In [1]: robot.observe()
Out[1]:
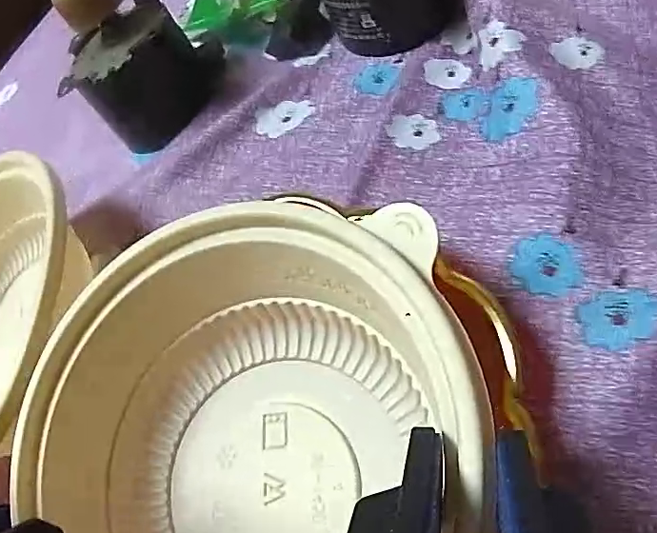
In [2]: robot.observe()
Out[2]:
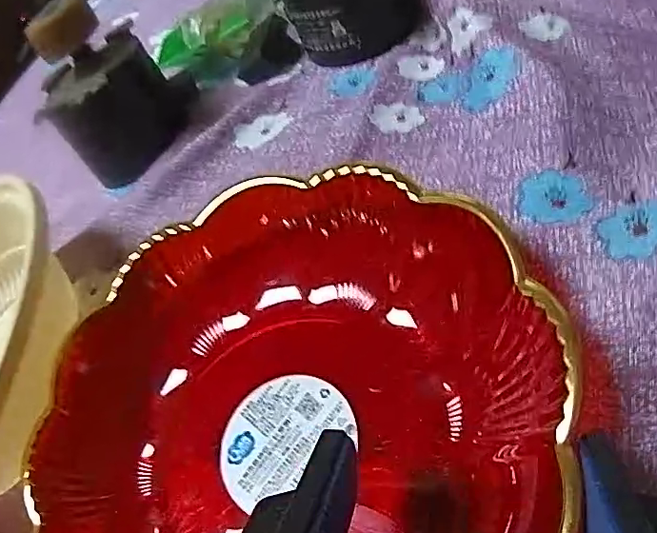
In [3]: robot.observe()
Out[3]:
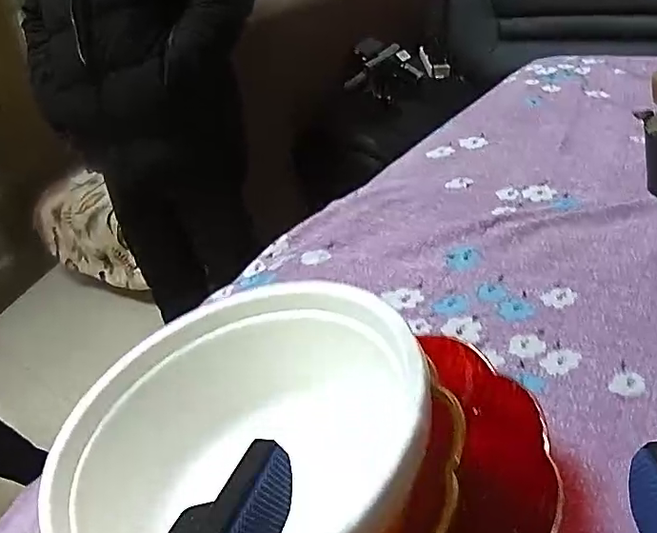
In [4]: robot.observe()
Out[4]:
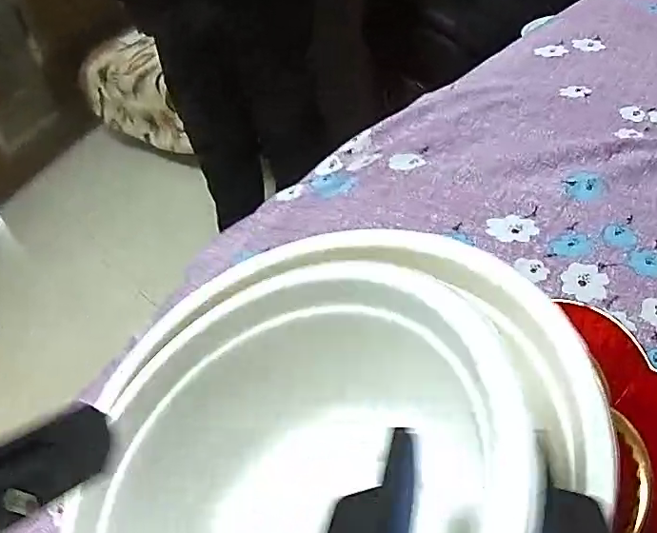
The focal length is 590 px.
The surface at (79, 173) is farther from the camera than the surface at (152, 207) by 19 in.
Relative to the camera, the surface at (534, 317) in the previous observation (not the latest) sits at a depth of 13 in.
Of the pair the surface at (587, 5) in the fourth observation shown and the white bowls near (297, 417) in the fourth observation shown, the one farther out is the surface at (587, 5) in the fourth observation shown.
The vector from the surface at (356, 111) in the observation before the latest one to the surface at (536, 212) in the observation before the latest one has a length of 44 in.
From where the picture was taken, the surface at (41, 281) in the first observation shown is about 7 in away.
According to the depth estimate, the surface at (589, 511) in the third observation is 8 in from the camera.
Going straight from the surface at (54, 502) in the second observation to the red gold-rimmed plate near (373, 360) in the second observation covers 4 in.
